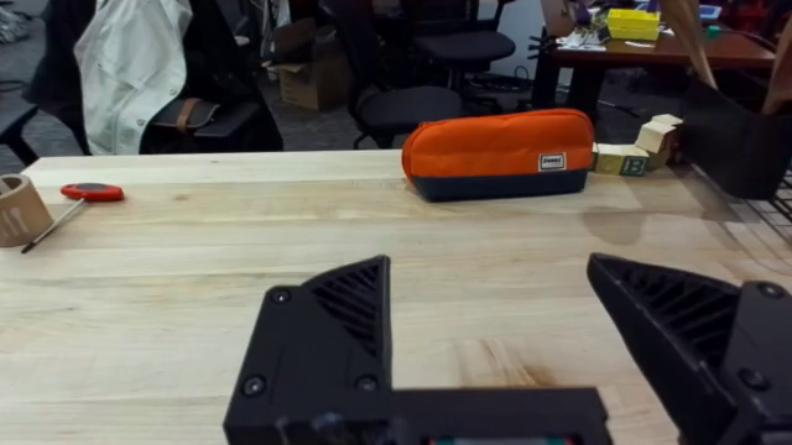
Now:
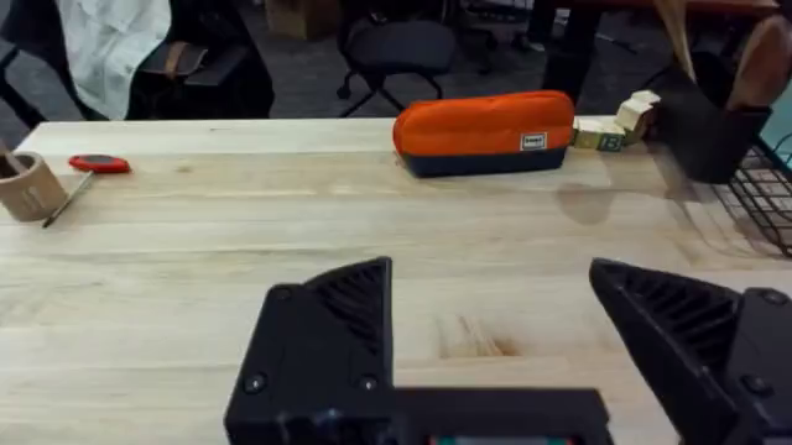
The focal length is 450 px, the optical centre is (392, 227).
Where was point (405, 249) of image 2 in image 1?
[416, 271]
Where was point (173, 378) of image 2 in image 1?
[141, 413]
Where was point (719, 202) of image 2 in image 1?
[764, 222]
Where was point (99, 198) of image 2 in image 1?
[87, 224]
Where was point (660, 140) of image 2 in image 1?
[687, 163]
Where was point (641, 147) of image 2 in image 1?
[667, 172]
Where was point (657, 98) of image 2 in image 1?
[680, 120]
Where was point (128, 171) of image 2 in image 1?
[121, 199]
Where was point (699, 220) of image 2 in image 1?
[745, 240]
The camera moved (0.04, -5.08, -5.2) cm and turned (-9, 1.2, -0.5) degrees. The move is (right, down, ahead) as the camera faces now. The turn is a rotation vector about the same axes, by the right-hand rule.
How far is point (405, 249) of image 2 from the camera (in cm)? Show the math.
Match in image 1: (416, 271)
Lens distortion: small
Without the rotation = (416, 271) rotated by (9, -1.2, 0.5) degrees = (406, 200)
Disparity in y = 200 - 249 = -49 px
Pixels from centre = 200 - 227 = -27 px
Depth = (focal length × move down - pixels from centre × move ahead) / disparity = (450 × (-5.08) - (-27) × (-5.2)) / (-49) = (-2286 - 140.4) / (-49) = -2426.4 / (-49) = 49.5 cm
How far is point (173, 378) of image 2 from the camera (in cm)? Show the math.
Match in image 1: (141, 413)
Lens distortion: small
Without the rotation = (141, 413) rotated by (9, -1.2, 0.5) degrees = (140, 334)
Disparity in y = 334 - 378 = -44 px
Pixels from centre = 334 - 227 = 107 px
Depth = (focal length × move down - pixels from centre × move ahead) / disparity = (450 × (-5.08) - 107 × (-5.2)) / (-44) = (-2286 - (-556.4)) / (-44) = -1729.6 / (-44) = 39.3 cm
